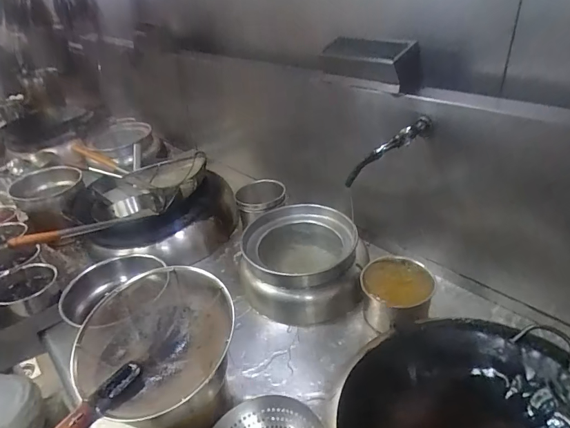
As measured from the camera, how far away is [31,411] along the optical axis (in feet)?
3.590

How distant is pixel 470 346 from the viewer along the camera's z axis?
0.748 metres

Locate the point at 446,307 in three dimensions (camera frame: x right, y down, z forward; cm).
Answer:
(42.2, 24.4, 101.9)

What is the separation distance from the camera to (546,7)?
3.004ft

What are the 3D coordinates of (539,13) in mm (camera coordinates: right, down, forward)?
(601, -474, 923)

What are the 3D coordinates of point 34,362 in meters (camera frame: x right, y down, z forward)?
(-1.110, 0.655, 1.728)

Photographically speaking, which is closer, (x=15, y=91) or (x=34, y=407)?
(x=34, y=407)

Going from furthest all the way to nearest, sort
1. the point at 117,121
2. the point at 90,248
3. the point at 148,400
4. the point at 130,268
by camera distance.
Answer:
the point at 117,121 > the point at 90,248 > the point at 130,268 > the point at 148,400

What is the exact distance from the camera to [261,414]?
76.3 centimetres

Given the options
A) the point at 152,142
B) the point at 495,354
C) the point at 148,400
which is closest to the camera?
the point at 148,400

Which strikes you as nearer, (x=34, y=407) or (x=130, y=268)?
(x=130, y=268)

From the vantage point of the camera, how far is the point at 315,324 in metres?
1.023

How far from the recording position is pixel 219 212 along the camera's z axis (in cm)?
135.5

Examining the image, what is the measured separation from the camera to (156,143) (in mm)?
1919

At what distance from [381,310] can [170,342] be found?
0.481m

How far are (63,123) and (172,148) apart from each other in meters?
0.595

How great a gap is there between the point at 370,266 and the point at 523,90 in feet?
2.059

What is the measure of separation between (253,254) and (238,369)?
0.319 metres

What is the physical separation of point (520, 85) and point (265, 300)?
0.892 m

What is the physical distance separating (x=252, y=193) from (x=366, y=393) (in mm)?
876

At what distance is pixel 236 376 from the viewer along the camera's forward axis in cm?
89.6

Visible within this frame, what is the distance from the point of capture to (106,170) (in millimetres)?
1411
